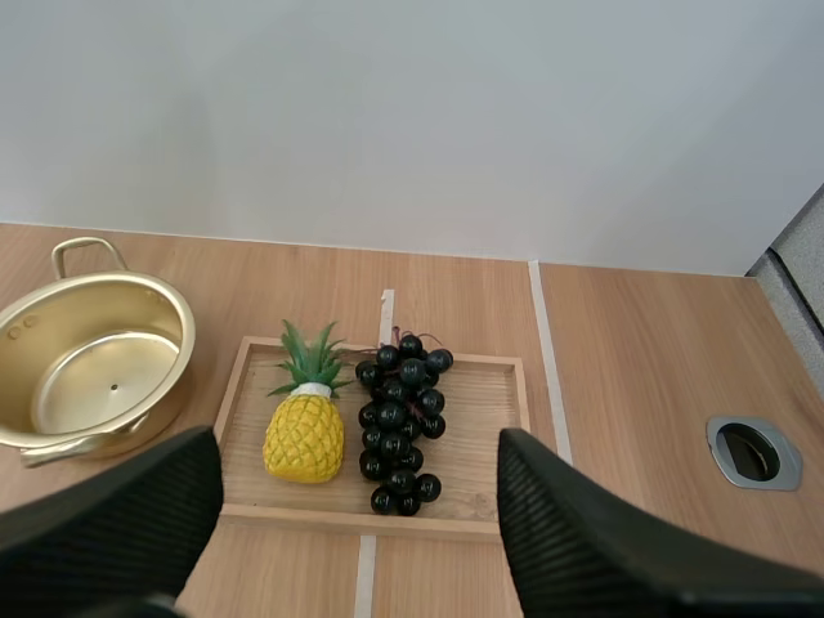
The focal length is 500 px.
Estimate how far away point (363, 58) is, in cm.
40.1
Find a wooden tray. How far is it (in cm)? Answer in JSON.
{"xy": [484, 392], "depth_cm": 45.9}
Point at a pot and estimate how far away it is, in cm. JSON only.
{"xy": [95, 346], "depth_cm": 45.8}
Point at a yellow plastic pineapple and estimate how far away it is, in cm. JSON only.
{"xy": [304, 434], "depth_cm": 36.1}
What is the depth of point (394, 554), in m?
0.375
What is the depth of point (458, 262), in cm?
57.1
